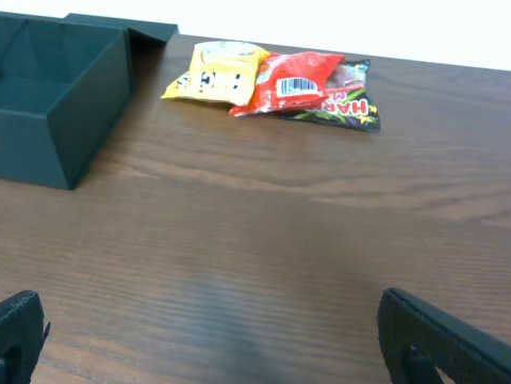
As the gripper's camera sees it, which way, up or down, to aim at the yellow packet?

I'd say up.

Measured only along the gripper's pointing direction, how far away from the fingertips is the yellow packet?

35.3 centimetres forward.

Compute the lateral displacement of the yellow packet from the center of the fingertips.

1.4 centimetres to the right, more or less.

